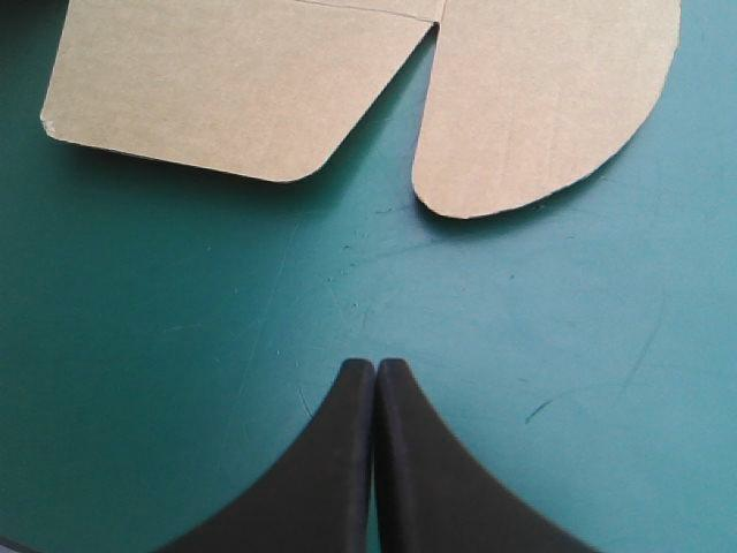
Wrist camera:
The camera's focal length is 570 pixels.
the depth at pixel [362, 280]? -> ~21.0cm.
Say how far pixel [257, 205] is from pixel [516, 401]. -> ~12.1cm.
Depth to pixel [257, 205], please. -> ~22.6cm.
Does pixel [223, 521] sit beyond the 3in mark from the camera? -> Nope.
